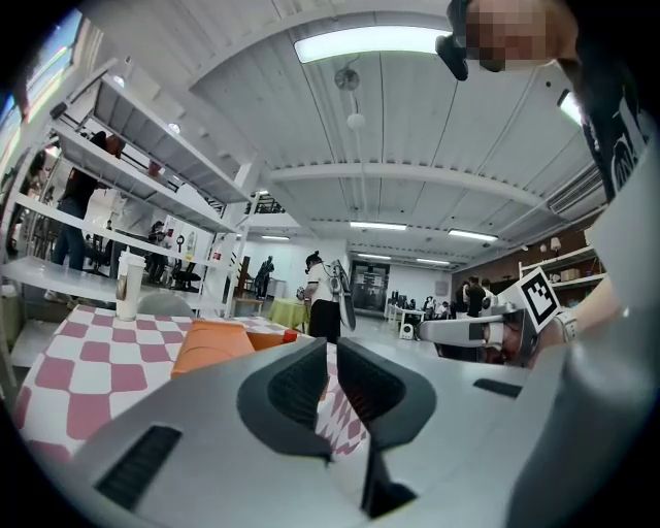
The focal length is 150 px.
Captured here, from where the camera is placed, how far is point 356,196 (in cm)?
297.5

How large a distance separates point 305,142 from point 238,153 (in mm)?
988

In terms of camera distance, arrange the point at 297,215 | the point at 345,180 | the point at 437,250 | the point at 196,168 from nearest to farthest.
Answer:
the point at 196,168 < the point at 345,180 < the point at 297,215 < the point at 437,250

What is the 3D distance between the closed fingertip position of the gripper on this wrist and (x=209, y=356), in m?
0.249

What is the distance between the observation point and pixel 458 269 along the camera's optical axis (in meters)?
4.908

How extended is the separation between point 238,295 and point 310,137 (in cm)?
432.0

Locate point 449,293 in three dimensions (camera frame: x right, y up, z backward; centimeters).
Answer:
(437.6, -112.8, -486.5)

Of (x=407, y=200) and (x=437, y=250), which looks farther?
(x=437, y=250)

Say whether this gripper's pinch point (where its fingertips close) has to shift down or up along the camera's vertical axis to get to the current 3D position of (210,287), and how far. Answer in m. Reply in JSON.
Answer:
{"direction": "down", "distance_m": 0.251}

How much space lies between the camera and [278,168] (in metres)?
2.450

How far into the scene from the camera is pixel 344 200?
10.411 feet

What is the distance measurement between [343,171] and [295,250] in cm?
331.3

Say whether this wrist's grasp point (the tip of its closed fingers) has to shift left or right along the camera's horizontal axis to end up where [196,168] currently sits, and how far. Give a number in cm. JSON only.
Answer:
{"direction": "left", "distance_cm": 129.4}

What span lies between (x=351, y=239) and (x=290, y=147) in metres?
3.552

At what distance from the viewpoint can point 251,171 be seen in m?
1.985

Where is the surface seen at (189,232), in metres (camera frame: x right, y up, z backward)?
(-3.771, 0.813, -3.301)

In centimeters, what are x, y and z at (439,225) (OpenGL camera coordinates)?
(275.3, 94.2, -338.5)

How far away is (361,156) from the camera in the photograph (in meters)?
1.701

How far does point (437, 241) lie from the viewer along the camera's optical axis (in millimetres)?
4157

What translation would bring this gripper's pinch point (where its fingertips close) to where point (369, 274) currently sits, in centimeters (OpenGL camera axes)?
(135.5, -36.1, -513.4)

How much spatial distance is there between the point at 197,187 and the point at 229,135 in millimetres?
872

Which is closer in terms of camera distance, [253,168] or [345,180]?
[253,168]

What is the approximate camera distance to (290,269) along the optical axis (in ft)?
16.111

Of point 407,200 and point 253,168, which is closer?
point 253,168

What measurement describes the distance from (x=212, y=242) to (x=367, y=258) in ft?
15.262

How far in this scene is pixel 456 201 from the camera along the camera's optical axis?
7.869ft

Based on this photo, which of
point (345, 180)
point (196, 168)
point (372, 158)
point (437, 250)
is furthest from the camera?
point (437, 250)
